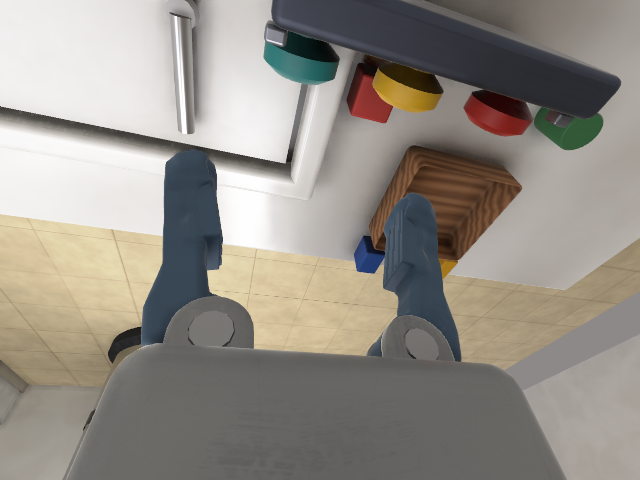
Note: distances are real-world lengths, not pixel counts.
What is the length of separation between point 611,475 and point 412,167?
4696 mm

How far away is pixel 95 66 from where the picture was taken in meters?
0.334

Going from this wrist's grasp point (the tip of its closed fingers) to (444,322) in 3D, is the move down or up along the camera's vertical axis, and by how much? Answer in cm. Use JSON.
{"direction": "down", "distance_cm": 4.2}

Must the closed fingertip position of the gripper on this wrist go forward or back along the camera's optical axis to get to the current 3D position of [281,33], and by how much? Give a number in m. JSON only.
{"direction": "forward", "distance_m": 0.086}

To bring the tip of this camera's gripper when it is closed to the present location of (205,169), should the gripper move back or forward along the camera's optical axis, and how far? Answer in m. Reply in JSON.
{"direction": "back", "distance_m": 0.023}

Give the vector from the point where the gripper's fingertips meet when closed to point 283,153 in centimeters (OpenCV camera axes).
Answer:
(-4.7, -10.5, 30.0)

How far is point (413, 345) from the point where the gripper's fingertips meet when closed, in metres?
0.072

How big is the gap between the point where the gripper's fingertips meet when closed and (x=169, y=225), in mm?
56

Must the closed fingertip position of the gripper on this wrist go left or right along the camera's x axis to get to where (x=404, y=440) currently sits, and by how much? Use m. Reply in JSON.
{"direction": "right", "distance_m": 0.017}

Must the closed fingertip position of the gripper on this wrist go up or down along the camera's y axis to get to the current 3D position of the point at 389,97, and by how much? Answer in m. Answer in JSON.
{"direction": "up", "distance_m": 0.118}

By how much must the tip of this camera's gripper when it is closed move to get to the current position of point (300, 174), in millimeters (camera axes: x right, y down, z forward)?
(-23, -76, 303)

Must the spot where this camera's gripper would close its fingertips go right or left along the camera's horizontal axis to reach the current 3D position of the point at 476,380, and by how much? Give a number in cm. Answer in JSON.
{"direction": "right", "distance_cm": 3.3}

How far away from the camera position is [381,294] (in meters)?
2.258

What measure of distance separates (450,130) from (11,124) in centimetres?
57.6

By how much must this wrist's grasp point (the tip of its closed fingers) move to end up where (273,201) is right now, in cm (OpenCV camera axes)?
(-7.7, -4.9, 39.8)

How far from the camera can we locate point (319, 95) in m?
0.350

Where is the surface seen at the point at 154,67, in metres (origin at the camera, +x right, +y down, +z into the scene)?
(-0.189, -0.197, 0.337)

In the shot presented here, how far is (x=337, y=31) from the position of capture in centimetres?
19.9

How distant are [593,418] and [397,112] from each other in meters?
4.666

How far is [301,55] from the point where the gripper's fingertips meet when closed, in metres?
0.186
